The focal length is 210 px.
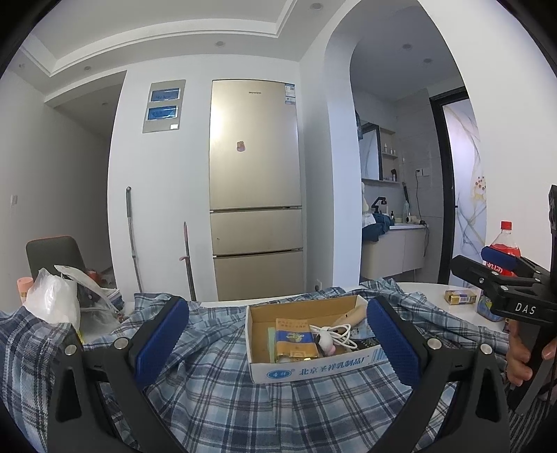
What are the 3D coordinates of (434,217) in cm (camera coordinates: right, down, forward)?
(156.6, -17.6, 172.6)

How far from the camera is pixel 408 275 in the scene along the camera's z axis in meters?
2.003

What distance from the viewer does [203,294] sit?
5.360ft

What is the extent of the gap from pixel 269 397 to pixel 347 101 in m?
1.743

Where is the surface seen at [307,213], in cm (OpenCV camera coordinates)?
(24.7, -18.8, 180.8)

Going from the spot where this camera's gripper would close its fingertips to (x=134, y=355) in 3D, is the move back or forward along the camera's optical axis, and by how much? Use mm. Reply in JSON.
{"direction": "back", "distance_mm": 72}

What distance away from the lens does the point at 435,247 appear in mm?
1730

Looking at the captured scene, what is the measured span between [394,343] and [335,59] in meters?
1.882

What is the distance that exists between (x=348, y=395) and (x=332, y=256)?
1.273 meters

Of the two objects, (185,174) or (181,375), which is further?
(185,174)

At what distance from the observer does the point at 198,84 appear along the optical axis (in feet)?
4.675

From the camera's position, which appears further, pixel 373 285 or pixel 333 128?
pixel 333 128

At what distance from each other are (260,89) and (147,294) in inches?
49.32

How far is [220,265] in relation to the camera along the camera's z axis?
3.804 ft

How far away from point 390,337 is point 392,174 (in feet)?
7.793

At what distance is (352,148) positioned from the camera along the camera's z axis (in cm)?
138.2

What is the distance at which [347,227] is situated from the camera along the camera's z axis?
4.711ft

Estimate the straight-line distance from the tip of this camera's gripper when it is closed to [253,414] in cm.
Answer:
18.6

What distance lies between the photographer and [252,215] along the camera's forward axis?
3.862ft

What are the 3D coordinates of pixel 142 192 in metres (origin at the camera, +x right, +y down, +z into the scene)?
(-1.078, -0.341, 1.426)

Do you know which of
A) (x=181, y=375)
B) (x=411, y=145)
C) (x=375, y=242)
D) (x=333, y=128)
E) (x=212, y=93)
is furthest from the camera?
(x=411, y=145)

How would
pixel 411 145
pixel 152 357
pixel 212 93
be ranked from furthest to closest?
pixel 411 145
pixel 212 93
pixel 152 357

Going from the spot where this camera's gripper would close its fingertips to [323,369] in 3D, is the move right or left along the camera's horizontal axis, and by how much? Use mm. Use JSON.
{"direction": "right", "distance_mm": 61}

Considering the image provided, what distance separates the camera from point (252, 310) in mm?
409

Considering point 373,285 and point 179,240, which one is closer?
point 373,285

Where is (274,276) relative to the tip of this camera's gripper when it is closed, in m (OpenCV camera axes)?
(-0.025, 0.205, 1.108)

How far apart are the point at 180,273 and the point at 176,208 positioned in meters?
0.515
